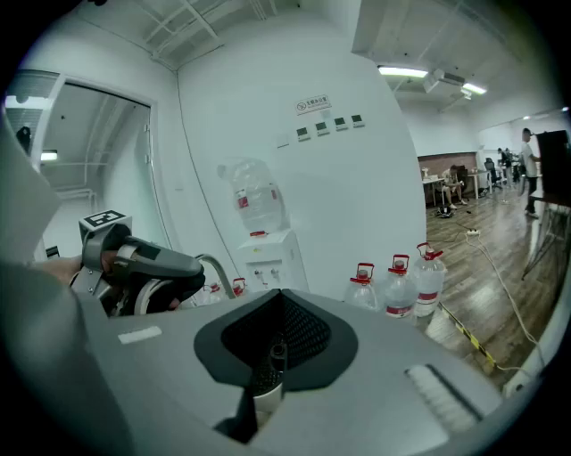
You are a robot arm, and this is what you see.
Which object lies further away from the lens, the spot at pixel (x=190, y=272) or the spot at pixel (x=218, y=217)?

The spot at pixel (x=218, y=217).

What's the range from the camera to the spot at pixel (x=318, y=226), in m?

0.907 meters.

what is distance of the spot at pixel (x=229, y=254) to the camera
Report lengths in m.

1.073 meters.

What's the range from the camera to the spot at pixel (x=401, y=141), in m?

0.654 meters.

